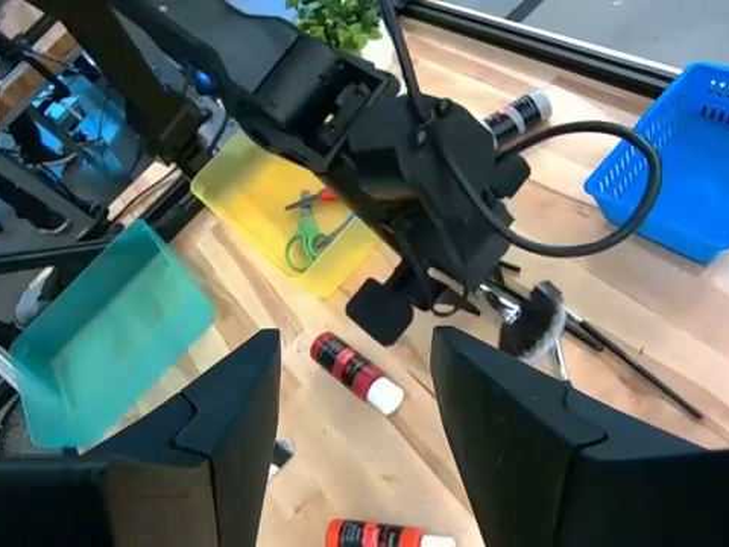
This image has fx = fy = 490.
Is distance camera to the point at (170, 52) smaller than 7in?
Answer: nope
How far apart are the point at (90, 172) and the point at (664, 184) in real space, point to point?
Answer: approx. 98.9in
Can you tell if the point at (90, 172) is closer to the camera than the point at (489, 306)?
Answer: nope
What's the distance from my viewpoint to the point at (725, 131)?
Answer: approx. 18.1in
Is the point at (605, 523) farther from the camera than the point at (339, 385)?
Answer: nope
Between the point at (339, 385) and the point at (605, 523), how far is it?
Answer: approx. 17.5in
